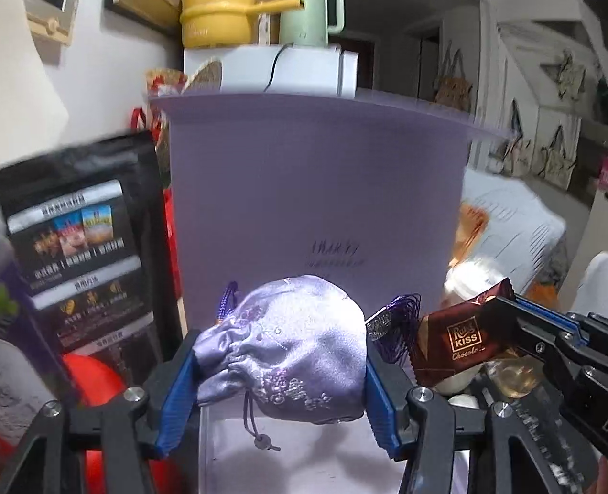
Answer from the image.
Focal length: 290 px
Question: What's the distance to the surface at (52,348) from the camera position? Give it in centimetres.
Answer: 9 centimeters

Question: Tell me how far into the scene the surface at (236,262) sits, measured from the camera. Give it in centimetres.
Answer: 20 centimeters

Question: Work out how far the surface at (204,221) is from the camera's viewpoint. Give it in centimetres.
Answer: 18 centimeters

